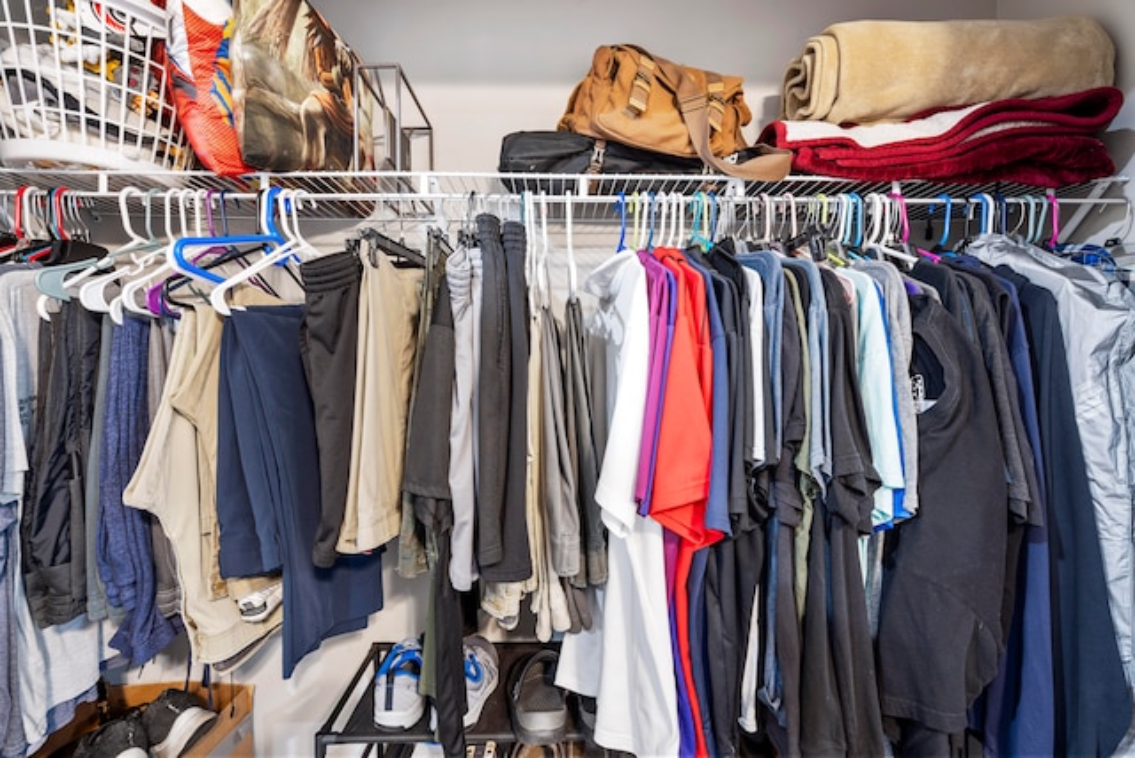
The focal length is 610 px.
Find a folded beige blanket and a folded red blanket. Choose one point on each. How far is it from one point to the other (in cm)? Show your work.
Folded beige blanket: at (940, 66), depth ≈ 111.8 cm
Folded red blanket: at (963, 141), depth ≈ 109.7 cm
Offset across the image ≈ 14.7 cm
Depth offset = 111.8 − 109.7 = 2.1 cm
Distance = √(offset across the image² + depth offset²) = √(14.7² + 2.1²) = 14.8 cm
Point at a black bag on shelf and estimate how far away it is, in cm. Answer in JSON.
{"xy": [580, 160], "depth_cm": 114.3}
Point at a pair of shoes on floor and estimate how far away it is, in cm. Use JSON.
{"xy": [408, 675], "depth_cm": 115.4}
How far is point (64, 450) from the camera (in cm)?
90.6
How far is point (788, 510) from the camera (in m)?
0.85
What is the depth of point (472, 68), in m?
1.39
